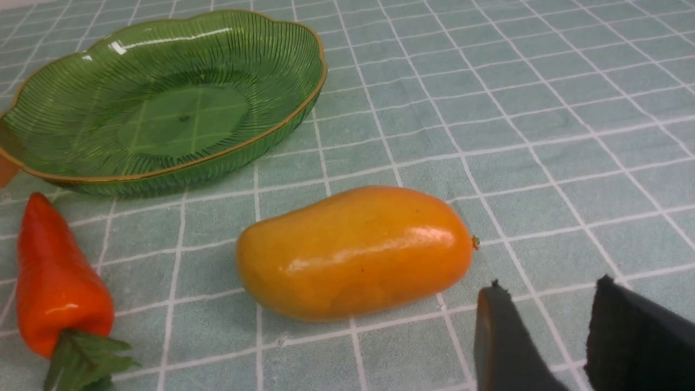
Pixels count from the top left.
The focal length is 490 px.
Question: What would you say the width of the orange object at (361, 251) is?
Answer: The true width of the orange object at (361, 251) is 62 mm.

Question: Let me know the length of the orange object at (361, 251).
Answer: The estimated length of the orange object at (361, 251) is 111 mm.

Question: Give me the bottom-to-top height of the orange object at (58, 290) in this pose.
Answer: In this pose, the height of the orange object at (58, 290) is 41 mm.

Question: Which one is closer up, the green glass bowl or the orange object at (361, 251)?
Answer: Of the two, the green glass bowl and the orange object at (361, 251), the one nearest the camera is the orange object.

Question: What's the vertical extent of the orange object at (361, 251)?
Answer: In this pose, the height of the orange object at (361, 251) is 51 mm.

